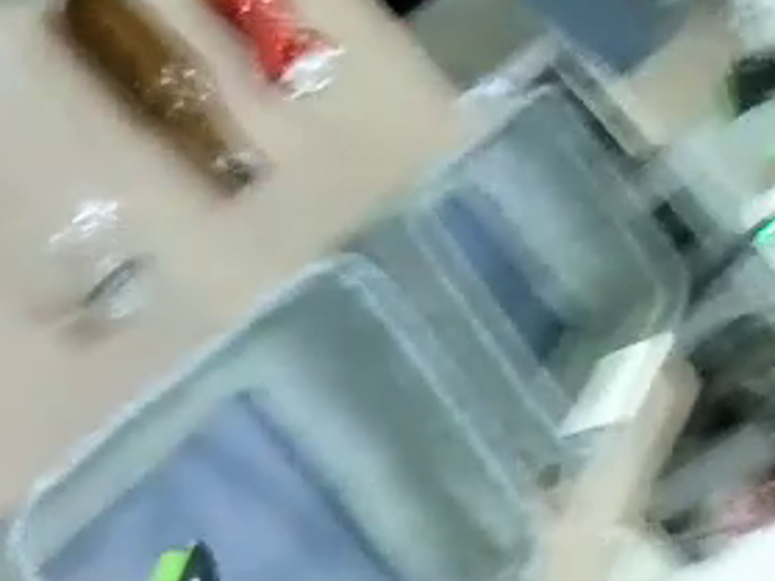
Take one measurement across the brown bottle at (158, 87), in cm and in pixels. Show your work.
True span ≈ 5.8 cm
Opposite edges: (136, 110), (193, 53)
Span in pixels = sqrt((193 - 136)^2 + (110 - 53)^2) = 81 px
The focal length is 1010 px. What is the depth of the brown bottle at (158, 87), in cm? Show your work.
Distance = focal length * true span / span in pixels = 1010 * 5.8 / 81 = 72.3 cm
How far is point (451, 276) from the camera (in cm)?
60.2
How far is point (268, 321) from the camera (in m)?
0.575
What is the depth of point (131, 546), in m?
0.502
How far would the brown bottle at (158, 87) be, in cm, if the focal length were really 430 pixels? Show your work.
Distance = focal length * true span / span in pixels = 430 * 5.8 / 81 = 30.8 cm
